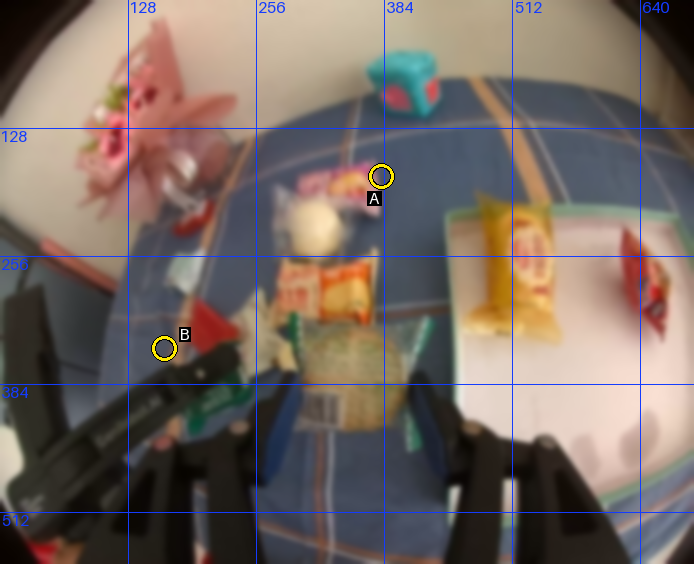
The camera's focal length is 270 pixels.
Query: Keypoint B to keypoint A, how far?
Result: 37.0 cm
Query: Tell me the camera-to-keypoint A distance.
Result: 26.8 cm
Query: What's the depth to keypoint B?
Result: 31.6 cm
